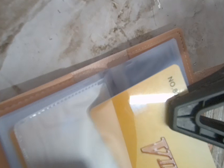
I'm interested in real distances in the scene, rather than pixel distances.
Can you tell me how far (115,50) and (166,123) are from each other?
0.181 ft

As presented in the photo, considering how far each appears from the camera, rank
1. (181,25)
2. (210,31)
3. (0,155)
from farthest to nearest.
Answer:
(210,31) → (181,25) → (0,155)

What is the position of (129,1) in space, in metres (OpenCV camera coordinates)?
(0.012, -0.057, 0.135)

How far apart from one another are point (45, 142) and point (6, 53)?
4.8 centimetres

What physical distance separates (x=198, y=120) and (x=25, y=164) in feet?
0.310

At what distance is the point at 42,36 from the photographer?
9.8 cm

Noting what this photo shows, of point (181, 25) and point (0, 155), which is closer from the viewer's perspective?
point (0, 155)

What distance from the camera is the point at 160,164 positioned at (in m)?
0.112

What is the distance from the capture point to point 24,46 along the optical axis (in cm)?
9.2

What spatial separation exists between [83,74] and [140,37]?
56 mm

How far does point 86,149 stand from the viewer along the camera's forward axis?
10.2 cm

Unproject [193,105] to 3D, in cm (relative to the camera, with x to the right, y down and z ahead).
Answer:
(4.3, 1.1, 10.3)

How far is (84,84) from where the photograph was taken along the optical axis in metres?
0.106

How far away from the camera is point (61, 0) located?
10.5cm

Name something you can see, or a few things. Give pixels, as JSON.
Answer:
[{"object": "clear sleeve", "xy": [62, 138]}]

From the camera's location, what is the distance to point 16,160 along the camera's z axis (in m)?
0.083

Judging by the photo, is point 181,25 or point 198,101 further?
point 181,25

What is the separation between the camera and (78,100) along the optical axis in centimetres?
10.2
